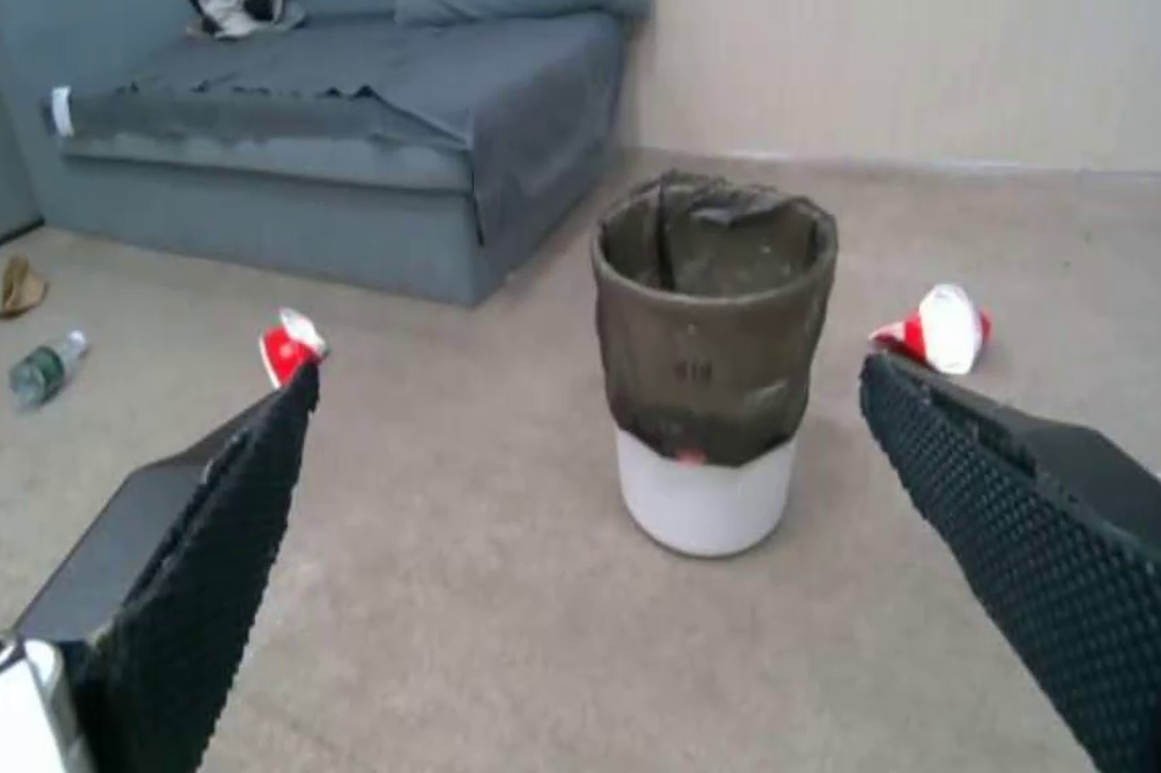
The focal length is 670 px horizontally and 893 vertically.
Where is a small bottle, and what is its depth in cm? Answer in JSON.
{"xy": [42, 373], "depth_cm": 109.4}
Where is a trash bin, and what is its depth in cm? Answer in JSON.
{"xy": [713, 269], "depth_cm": 83.1}
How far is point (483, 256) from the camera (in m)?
1.210
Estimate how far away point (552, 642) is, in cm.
66.7
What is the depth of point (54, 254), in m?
1.608
